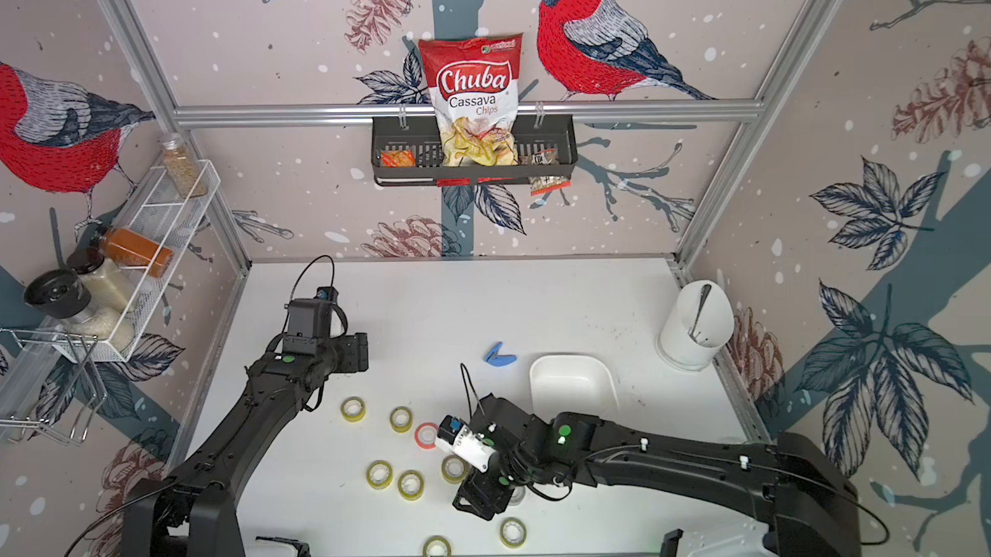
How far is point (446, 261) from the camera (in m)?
1.278
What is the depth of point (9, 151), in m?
0.625
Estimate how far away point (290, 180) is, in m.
1.094
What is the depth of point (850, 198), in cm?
76.1
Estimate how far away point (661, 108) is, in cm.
93.4
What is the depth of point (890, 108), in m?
0.687
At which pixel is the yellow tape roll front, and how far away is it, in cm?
(512, 529), 80.1 cm
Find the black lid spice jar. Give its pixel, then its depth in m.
(59, 293), 0.590 m
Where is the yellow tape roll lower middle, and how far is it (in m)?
(411, 484), 0.853 m
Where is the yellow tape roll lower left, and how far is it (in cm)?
(380, 474), 86.4 cm
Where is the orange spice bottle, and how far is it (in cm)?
(126, 248), 72.4 cm
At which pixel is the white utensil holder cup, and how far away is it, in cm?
(696, 327), 97.6 cm
